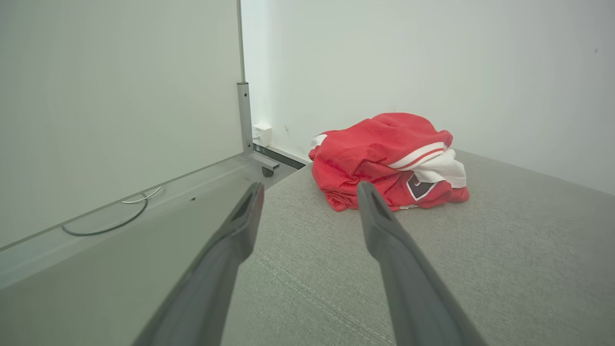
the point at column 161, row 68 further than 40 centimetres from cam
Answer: Yes
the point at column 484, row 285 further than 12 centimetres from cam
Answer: Yes
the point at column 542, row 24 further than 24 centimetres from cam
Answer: Yes
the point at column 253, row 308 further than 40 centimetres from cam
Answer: No
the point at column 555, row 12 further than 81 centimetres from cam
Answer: No
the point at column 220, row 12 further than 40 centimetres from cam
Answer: Yes
